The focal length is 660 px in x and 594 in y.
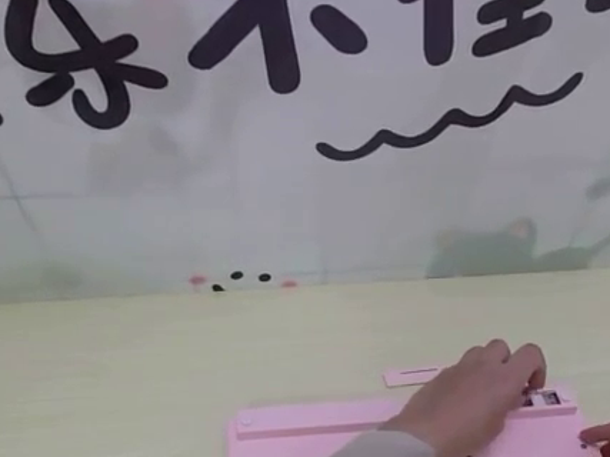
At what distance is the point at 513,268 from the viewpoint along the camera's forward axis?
2.078 feet

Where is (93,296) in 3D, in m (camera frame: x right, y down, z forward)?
(-0.190, 0.071, 0.615)

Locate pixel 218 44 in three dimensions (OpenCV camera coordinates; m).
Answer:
(-0.052, -0.122, 0.443)

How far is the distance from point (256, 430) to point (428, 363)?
0.537 ft

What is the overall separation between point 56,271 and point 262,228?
0.592ft

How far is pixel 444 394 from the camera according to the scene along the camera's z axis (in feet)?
1.364

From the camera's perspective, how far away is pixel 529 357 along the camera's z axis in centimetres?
44.9

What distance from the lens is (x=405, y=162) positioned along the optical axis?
0.532 meters

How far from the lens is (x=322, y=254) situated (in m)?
0.610

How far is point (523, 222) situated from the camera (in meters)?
0.592

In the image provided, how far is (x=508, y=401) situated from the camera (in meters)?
0.425

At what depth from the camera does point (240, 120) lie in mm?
486

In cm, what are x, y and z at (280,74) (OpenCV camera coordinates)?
(-1.5, -10.8, 46.3)

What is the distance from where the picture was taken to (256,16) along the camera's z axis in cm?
43.2
